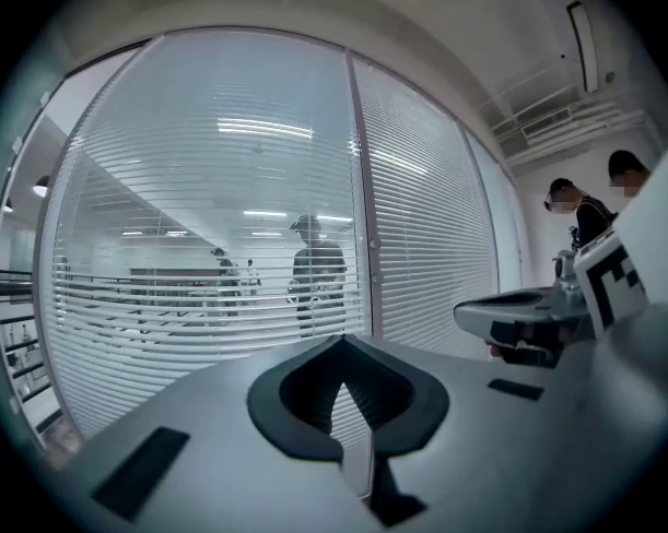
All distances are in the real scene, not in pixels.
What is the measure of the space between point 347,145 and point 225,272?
0.500 meters

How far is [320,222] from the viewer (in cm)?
40.2

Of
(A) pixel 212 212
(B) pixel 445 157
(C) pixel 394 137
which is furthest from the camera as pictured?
(B) pixel 445 157

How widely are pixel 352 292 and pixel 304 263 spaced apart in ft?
0.457

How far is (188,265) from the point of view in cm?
27.7

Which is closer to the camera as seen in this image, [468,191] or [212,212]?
[212,212]

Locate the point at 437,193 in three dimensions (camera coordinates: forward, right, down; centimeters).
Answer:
(62.7, 46.8, -32.8)

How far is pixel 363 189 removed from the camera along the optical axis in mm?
451

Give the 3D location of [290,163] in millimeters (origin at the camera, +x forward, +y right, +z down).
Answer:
(383, -117, -271)

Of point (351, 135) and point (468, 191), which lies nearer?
point (351, 135)

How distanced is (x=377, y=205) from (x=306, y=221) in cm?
23.1

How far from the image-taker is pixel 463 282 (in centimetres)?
63.8

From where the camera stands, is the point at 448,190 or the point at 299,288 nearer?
the point at 299,288

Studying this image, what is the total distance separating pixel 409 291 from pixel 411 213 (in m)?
0.274

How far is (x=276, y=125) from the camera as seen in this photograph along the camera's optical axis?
0.370 metres

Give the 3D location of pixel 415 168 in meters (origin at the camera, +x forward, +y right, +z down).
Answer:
(0.586, 0.346, -0.415)

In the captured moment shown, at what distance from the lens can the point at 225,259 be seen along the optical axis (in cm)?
31.0

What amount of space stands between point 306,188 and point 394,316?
0.435 m

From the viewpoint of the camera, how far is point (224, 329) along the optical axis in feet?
0.966

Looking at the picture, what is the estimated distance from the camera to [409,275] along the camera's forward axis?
503mm

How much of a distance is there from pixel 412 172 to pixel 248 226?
25.00 inches

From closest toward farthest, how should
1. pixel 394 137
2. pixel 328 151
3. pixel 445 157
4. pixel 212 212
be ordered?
pixel 212 212, pixel 328 151, pixel 394 137, pixel 445 157

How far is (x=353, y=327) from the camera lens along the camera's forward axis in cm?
40.1
